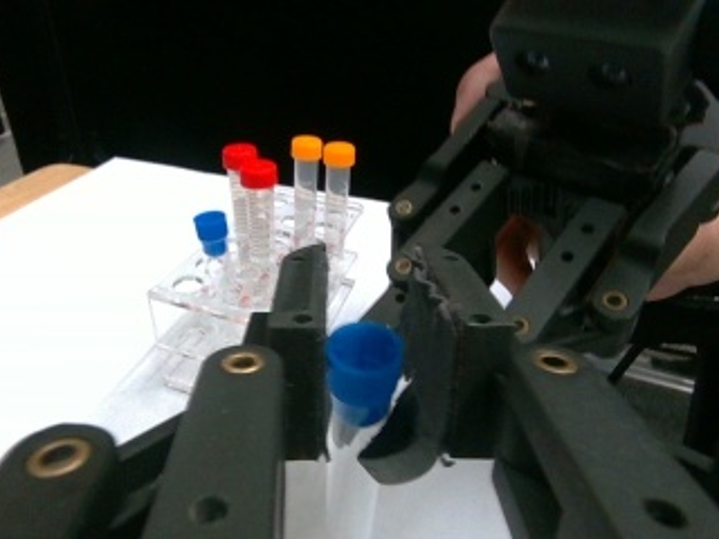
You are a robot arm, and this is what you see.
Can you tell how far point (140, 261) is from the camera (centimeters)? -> 40.7
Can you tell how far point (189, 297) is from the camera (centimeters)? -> 25.9
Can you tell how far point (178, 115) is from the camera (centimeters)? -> 115.5
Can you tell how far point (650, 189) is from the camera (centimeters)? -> 12.9
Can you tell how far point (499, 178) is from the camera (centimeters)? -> 14.9
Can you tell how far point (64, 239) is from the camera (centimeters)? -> 42.6
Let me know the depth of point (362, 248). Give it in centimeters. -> 45.4
